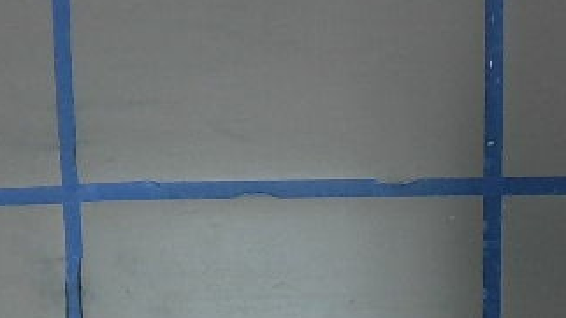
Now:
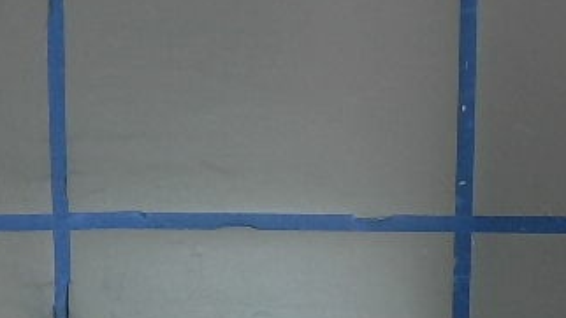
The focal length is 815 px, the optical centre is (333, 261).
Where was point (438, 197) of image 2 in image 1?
[466, 159]
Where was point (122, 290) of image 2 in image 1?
[136, 264]
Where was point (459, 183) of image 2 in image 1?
[488, 143]
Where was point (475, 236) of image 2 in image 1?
[505, 199]
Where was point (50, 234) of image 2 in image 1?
[59, 207]
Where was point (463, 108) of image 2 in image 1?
[490, 64]
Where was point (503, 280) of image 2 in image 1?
[536, 244]
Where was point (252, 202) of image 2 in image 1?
[270, 169]
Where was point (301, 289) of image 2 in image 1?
[323, 258]
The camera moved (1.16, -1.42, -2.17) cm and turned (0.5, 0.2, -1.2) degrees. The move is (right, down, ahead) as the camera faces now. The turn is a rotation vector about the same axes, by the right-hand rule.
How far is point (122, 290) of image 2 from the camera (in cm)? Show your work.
Match in image 1: (136, 264)
Lens distortion: small
Corrected for the turn = (136, 264) rotated by (-0.5, -0.2, 1.2) degrees = (133, 267)
Shift in y = 267 - 290 = -23 px
Pixels from centre = 267 - 261 = 6 px
Depth = (focal length * move down - pixels from centre * move ahead) / shift = (815 * (-1.42) - 6 * (-2.17)) / (-23) = (-1157.3 - (-13.02)) / (-23) = -1144.28 / (-23) = 49.8 cm
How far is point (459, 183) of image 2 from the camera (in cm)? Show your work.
Match in image 1: (488, 143)
Lens distortion: small
Corrected for the turn = (488, 143) rotated by (-0.5, -0.2, 1.2) degrees = (487, 154)
Shift in y = 154 - 183 = -29 px
Pixels from centre = 154 - 261 = -107 px
Depth = (focal length * move down - pixels from centre * move ahead) / shift = (815 * (-1.42) - (-107) * (-2.17)) / (-29) = (-1157.3 - 232.19) / (-29) = -1389.49 / (-29) = 47.9 cm
